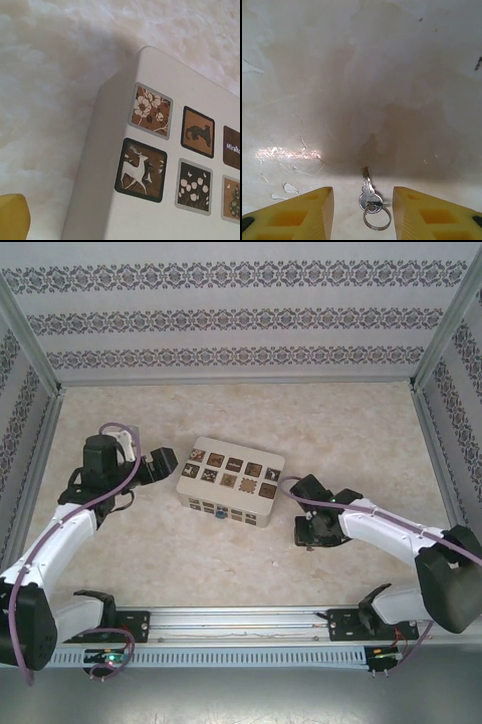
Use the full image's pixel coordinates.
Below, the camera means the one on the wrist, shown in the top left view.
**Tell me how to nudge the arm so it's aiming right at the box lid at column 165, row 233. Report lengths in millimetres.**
7 millimeters to the right and 92 millimeters down

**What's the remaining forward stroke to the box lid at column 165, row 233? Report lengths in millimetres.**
67 millimeters

